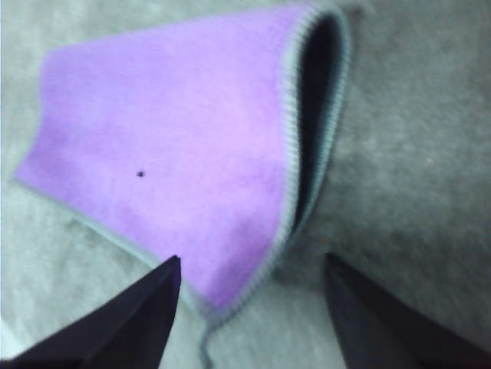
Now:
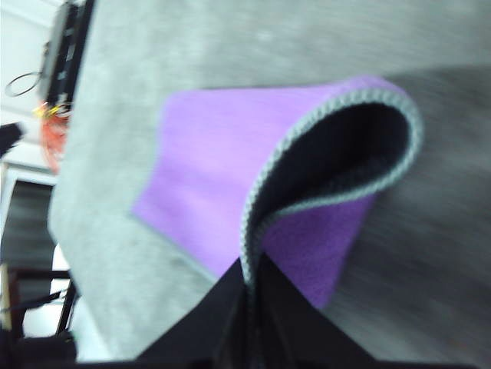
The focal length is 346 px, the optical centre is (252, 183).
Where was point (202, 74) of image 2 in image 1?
[85, 32]
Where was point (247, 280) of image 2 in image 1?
on the gripper
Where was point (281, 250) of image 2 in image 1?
moved
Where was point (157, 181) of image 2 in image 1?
[43, 143]
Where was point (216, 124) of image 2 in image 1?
[96, 74]
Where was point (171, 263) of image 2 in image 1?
[67, 227]
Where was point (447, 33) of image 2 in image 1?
out of view
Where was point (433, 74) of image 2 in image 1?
out of view
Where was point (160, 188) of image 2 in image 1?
[47, 150]
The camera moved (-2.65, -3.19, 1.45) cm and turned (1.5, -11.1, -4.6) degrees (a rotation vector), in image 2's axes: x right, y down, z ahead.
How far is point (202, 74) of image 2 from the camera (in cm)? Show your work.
Same point in image 1: (85, 32)
Lens distortion: small
With the camera's turn undone = (85, 32) rotated by (-1.5, 11.1, 4.6) degrees = (174, 43)
Parallax in y = 43 - 74 = -31 px
Pixels from centre = 43 - 183 = -140 px
Depth = (focal length * move down - pixels from centre * move ahead) / parallax = (346 * (-3.19) - (-140) * 1.45) / (-31) = (-1103.74 - (-203)) / (-31) = -900.74 / (-31) = 29.1 cm
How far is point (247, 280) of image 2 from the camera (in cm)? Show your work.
Same point in image 1: it moves with the camera, so can't triangulate
Depth ≈ 10.1 cm
